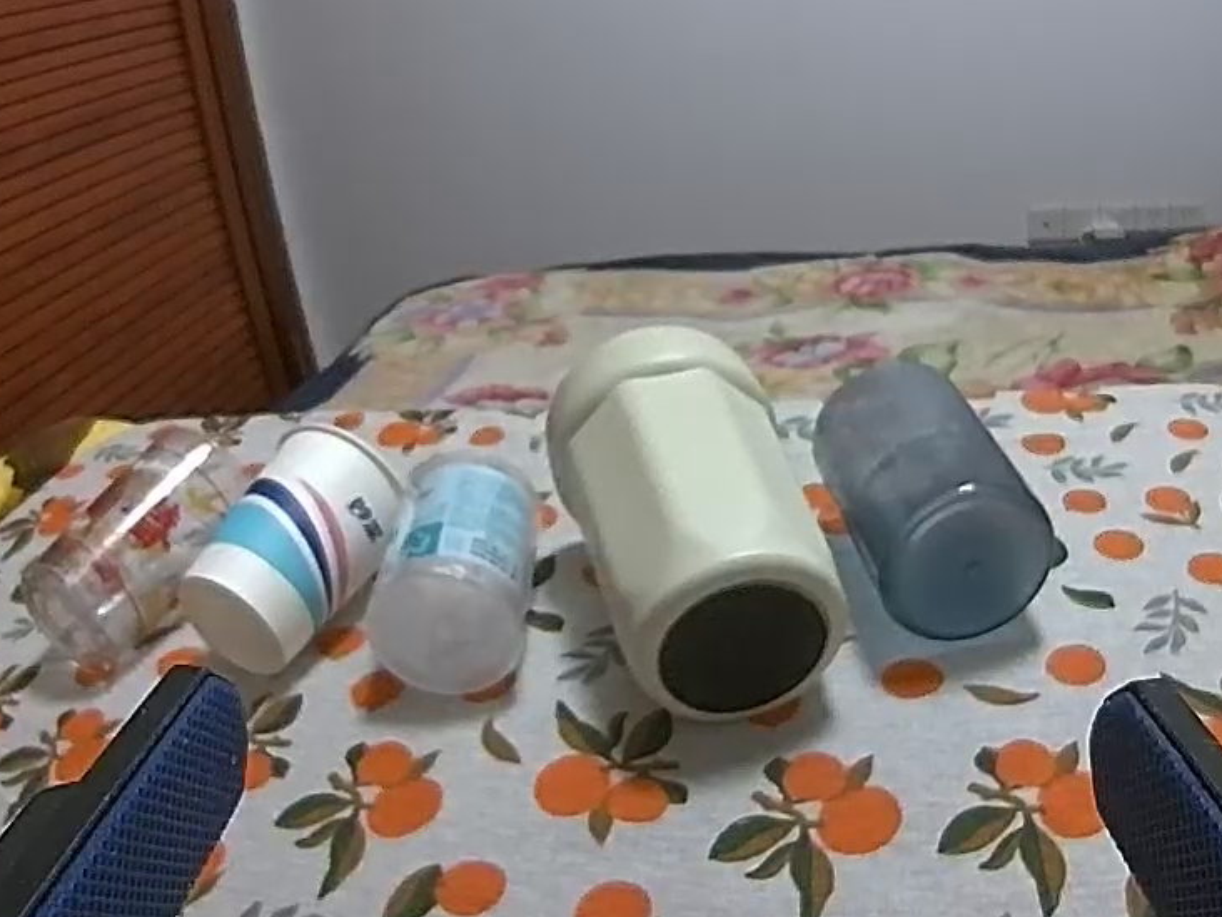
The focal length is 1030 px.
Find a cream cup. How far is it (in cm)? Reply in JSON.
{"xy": [698, 547], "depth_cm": 29.6}
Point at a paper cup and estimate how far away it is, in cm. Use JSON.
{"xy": [289, 547], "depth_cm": 35.9}
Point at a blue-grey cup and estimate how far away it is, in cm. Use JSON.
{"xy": [932, 505], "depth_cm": 32.3}
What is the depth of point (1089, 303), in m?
1.290
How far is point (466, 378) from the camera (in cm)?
126.3
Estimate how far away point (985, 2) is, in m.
2.022
